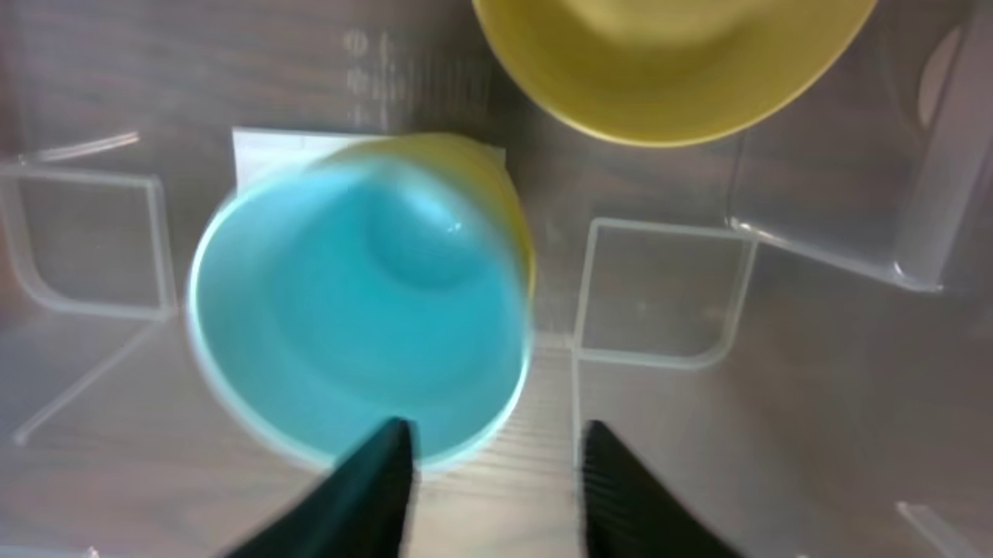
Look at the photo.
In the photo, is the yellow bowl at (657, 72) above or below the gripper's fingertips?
above
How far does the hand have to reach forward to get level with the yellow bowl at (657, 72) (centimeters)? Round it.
14
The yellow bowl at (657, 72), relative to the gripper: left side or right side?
right
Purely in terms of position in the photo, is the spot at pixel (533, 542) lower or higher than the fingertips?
lower
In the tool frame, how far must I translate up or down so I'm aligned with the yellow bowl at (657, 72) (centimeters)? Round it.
up: 6
